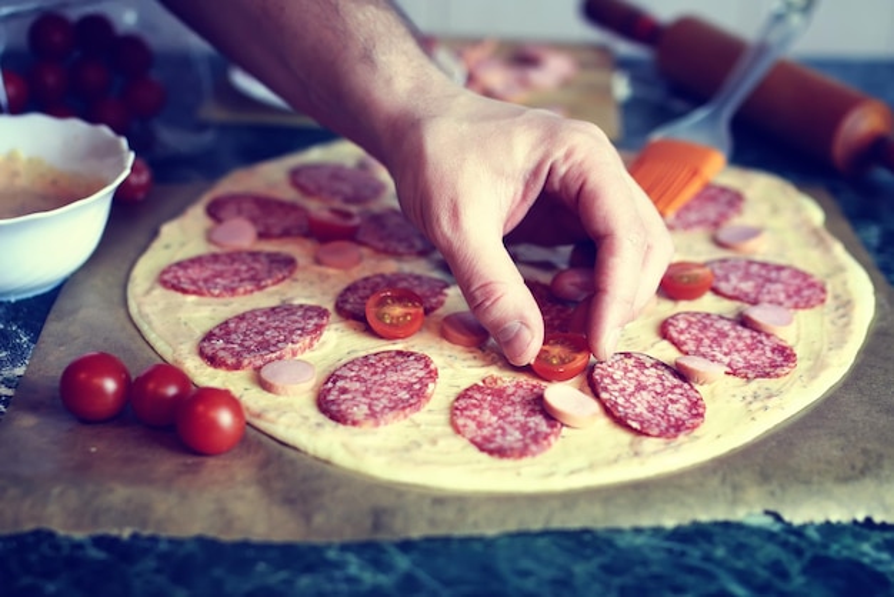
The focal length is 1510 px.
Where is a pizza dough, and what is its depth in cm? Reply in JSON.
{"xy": [470, 364], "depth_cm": 69.9}
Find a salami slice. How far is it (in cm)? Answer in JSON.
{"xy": [227, 273], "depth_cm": 77.0}
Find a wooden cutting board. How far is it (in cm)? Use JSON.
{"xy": [567, 97], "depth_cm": 102.8}
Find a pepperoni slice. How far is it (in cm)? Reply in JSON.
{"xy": [730, 344], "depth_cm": 71.8}
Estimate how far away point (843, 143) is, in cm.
91.9
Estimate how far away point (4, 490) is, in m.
0.626
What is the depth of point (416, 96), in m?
0.720
